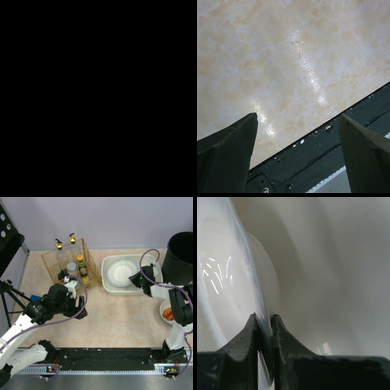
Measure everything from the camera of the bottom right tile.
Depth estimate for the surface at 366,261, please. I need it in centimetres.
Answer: 14.1 centimetres
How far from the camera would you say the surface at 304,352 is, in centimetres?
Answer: 7.7 centimetres
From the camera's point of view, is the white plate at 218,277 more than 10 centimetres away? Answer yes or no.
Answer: yes
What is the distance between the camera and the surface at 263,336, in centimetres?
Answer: 11.0 centimetres
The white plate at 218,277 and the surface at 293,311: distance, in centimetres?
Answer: 10.5 centimetres
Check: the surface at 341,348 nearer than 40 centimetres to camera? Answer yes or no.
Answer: yes
